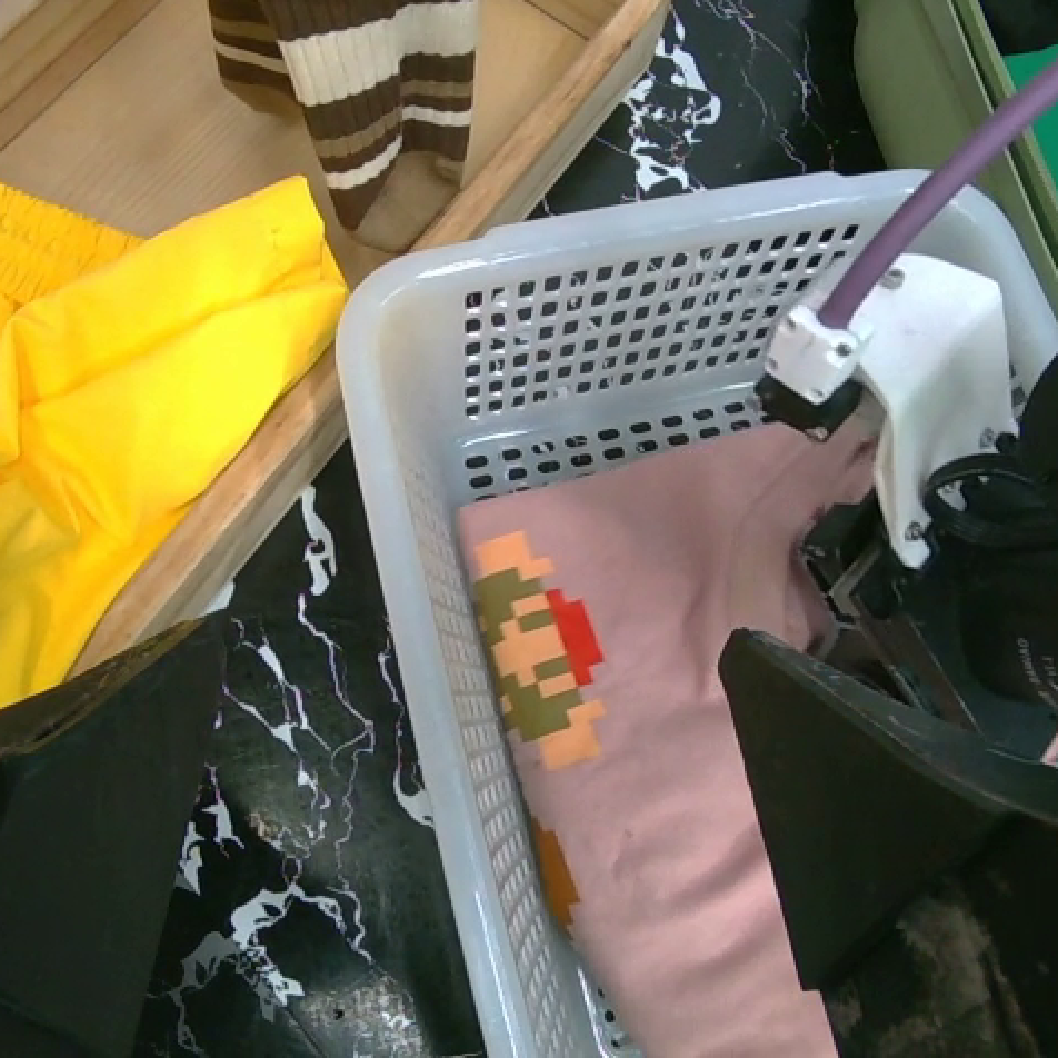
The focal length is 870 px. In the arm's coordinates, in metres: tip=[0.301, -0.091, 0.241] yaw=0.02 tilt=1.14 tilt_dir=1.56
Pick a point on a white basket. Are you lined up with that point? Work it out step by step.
White basket: pixel (543, 352)
Going straight down, the gripper lands at: (449, 704)
Offset right in the picture ≈ 0.038 m
Offset up in the picture ≈ 0.151 m
Picture right, in the arm's axes = (cos(yaw), sin(yaw)) = (cos(0.02), sin(0.02)) = (1.000, 0.020)
Picture up, in the arm's axes = (-sin(yaw), cos(yaw)) = (-0.020, 1.000)
Move = offset right × picture right + offset up × picture up = 0.038 × (1.000, 0.020) + 0.151 × (-0.020, 1.000) = (0.035, 0.152) m
Goal = tip + move = (0.301, -0.091) + (0.035, 0.152) = (0.336, 0.061) m
Distance to move = √(0.035² + 0.152²) = 0.156 m
Lined up (within 0.02 m)? 0.156 ≥ 0.02, so no
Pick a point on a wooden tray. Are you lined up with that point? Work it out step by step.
Wooden tray: pixel (83, 96)
Going straight down, the gripper lands at: (449, 704)
Offset right in the picture ≈ -0.184 m
Offset up in the picture ≈ 0.299 m
Picture right, in the arm's axes = (cos(yaw), sin(yaw)) = (cos(0.02), sin(0.02)) = (1.000, 0.020)
Picture up, in the arm's axes = (-sin(yaw), cos(yaw)) = (-0.020, 1.000)
Move = offset right × picture right + offset up × picture up = -0.184 × (1.000, 0.020) + 0.299 × (-0.020, 1.000) = (-0.190, 0.295) m
Goal = tip + move = (0.301, -0.091) + (-0.190, 0.295) = (0.111, 0.204) m
Distance to move = √((-0.190)² + 0.295²) = 0.351 m
Lined up (within 0.02 m)? 0.351 ≥ 0.02, so no
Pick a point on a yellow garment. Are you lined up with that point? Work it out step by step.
Yellow garment: pixel (14, 381)
Going straight down, the gripper lands at: (449, 704)
Offset right in the picture ≈ -0.155 m
Offset up in the picture ≈ 0.110 m
Picture right, in the arm's axes = (cos(yaw), sin(yaw)) = (cos(0.02), sin(0.02)) = (1.000, 0.020)
Picture up, in the arm's axes = (-sin(yaw), cos(yaw)) = (-0.020, 1.000)
Move = offset right × picture right + offset up × picture up = -0.155 × (1.000, 0.020) + 0.110 × (-0.020, 1.000) = (-0.157, 0.107) m
Goal = tip + move = (0.301, -0.091) + (-0.157, 0.107) = (0.144, 0.016) m
Distance to move = √((-0.157)² + 0.107²) = 0.190 m
Lined up (within 0.02 m)? 0.190 ≥ 0.02, so no
